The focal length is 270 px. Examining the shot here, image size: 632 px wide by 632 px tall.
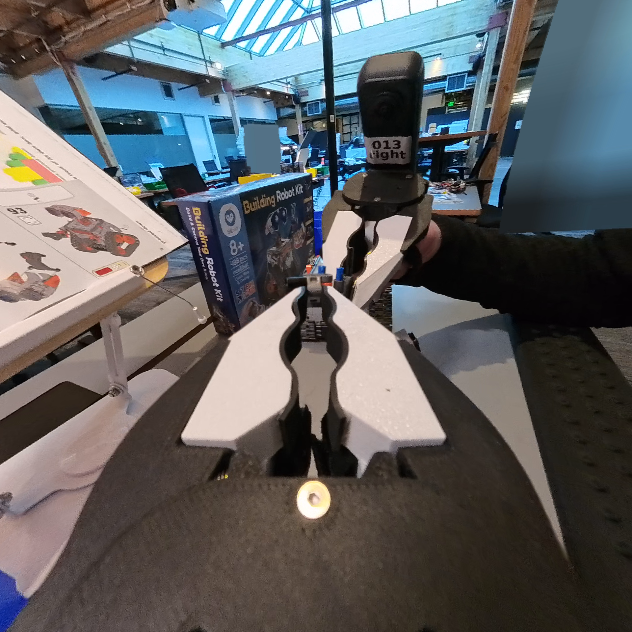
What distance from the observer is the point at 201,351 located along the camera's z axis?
44.0cm

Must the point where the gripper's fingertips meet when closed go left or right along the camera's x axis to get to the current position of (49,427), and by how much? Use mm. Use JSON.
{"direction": "left", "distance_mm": 335}

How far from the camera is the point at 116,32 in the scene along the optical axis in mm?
4109

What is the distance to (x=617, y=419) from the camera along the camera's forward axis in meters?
0.254

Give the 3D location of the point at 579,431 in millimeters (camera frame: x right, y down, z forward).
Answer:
(247, 109, 249)

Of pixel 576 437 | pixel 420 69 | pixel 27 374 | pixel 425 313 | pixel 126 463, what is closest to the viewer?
pixel 126 463

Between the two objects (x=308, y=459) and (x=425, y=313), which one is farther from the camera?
(x=425, y=313)

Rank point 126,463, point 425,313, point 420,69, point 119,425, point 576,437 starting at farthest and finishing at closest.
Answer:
point 425,313 > point 119,425 > point 576,437 > point 420,69 > point 126,463

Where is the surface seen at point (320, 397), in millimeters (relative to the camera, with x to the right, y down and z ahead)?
(6, 103, 337)

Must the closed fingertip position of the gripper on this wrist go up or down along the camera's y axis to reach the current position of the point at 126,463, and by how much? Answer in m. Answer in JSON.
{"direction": "down", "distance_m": 0.048}

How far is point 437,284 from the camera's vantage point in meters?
0.337

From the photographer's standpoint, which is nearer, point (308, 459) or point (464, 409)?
point (464, 409)

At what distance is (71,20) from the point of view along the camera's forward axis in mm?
4212

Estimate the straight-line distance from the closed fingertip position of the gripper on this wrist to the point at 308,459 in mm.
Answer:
199

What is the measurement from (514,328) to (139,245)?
51.9 cm

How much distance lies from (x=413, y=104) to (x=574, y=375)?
0.336m

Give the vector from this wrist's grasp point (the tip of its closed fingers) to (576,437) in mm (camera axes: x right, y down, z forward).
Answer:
(239, 128, 92)

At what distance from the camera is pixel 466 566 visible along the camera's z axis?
0.041 meters

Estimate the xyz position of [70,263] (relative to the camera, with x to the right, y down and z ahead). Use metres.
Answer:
(-0.226, -0.048, 0.244)

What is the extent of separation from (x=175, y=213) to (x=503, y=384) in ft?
15.666

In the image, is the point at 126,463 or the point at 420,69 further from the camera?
the point at 420,69

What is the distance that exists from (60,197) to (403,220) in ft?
1.161

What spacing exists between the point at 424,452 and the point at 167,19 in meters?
5.676

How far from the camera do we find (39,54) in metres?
4.630

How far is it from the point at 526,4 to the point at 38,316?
14.590 feet

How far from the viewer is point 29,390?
395 mm

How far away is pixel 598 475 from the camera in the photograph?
217mm
